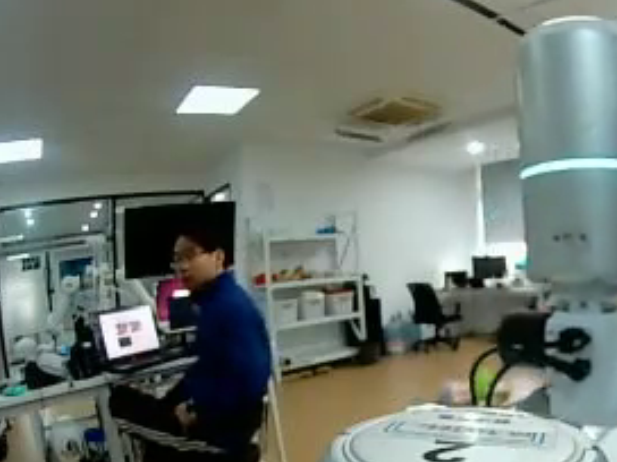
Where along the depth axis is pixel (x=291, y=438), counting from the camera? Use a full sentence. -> The estimated depth of pixel (x=291, y=438) from the camera is 2.95 metres.
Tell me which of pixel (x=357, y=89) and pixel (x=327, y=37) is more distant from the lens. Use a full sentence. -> Of the two, pixel (x=357, y=89) and pixel (x=327, y=37), the farther is pixel (x=357, y=89).
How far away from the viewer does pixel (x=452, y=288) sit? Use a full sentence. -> The depth of pixel (x=452, y=288) is 5.79 metres.
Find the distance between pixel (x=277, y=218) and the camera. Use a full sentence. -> Along the camera's viewing axis, pixel (x=277, y=218) is 5.37 metres out.
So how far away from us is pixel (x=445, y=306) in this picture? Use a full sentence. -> By my estimate, pixel (x=445, y=306) is 5.84 metres from the camera.
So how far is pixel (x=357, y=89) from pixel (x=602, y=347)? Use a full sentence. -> Pixel (x=602, y=347) lies at a distance from pixel (x=357, y=89) of about 4.04 metres.
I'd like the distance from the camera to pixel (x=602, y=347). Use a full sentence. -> The distance from the camera to pixel (x=602, y=347) comes out to 0.24 metres.
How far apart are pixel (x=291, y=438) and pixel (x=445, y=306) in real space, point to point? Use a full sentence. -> distance from pixel (x=291, y=438) to pixel (x=445, y=306) is roughly 3.47 metres
